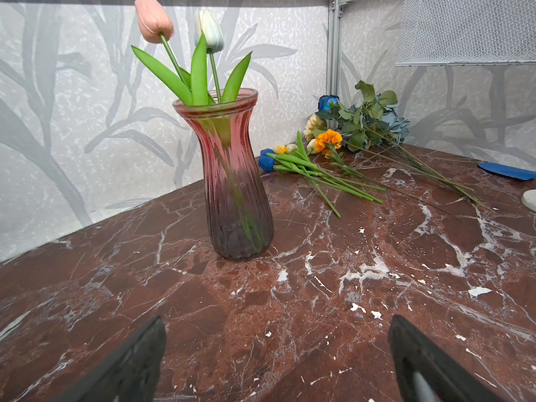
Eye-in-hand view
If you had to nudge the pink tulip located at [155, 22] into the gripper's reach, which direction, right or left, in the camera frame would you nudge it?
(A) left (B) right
(B)
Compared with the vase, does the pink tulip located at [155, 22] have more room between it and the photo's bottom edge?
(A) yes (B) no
(A)
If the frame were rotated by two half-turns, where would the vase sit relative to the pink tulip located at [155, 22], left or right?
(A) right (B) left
(A)
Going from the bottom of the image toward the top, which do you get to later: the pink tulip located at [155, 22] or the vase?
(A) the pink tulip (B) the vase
(A)
